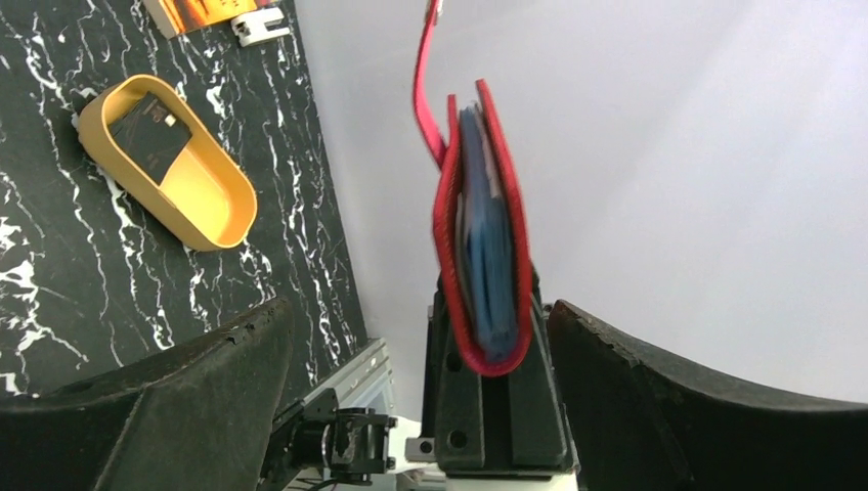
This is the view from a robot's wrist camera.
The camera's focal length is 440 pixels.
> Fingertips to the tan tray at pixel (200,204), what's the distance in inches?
About 17.3 inches.
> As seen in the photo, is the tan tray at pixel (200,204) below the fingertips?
No.
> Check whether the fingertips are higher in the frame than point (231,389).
Yes.
